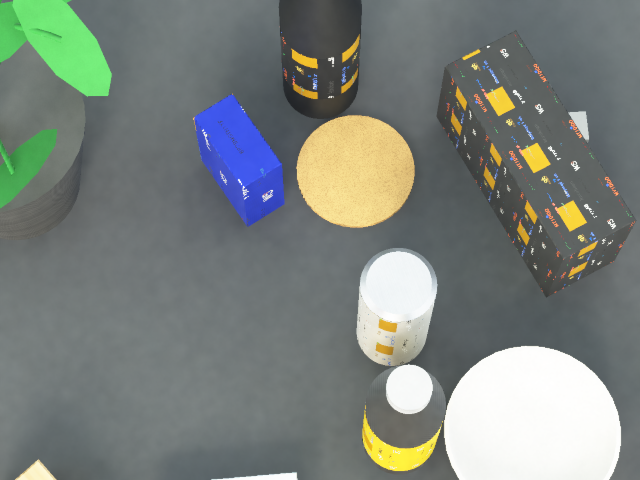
The range from the camera to the can @ (x=395, y=306) is 1.15 m.
Taking the bottle @ (x=402, y=419) as the reference, the coaster @ (x=355, y=171) is farther away by 0.20 m.
By my estimate, the box @ (x=240, y=160) is 1.23 m from the camera.
The camera is separated from pixel (x=565, y=175) by 1.22 m.
